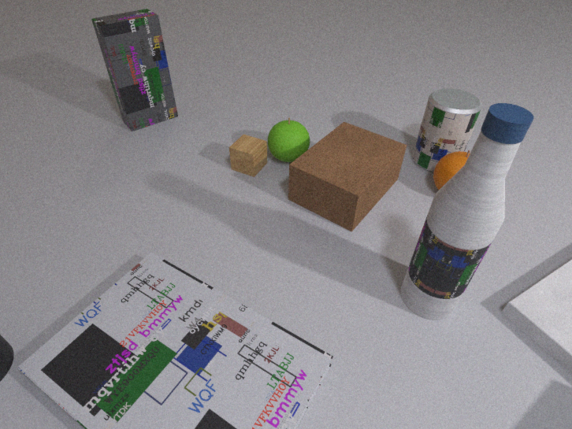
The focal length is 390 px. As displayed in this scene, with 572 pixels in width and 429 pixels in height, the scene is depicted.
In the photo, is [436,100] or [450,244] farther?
[436,100]

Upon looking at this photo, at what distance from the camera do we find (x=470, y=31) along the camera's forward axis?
1.089 m

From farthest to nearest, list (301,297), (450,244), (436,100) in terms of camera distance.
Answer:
(436,100) > (301,297) > (450,244)

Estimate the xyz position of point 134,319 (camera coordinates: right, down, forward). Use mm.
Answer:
(-153, 107, 392)

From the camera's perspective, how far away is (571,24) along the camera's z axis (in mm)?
1147

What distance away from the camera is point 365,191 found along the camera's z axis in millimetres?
482

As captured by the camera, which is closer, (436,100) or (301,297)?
(301,297)

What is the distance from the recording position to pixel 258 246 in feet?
1.603

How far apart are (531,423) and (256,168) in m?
0.440

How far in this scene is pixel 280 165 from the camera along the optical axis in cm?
61.3

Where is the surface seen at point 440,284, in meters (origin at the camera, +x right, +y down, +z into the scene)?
(0.150, 0.068, 0.375)

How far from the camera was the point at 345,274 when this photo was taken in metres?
0.459

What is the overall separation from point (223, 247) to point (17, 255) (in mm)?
250

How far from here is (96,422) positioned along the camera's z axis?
323 millimetres

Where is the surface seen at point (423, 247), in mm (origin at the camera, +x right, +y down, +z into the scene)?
(132, 32, 370)

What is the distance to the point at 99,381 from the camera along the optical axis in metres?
0.347

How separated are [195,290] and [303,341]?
0.130 meters

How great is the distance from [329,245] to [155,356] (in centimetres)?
23.9

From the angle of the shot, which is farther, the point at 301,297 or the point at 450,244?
the point at 301,297

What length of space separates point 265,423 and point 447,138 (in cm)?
44.5

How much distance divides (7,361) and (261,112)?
0.542 metres

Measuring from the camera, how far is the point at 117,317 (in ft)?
1.291

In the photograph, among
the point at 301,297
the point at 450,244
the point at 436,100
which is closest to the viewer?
the point at 450,244
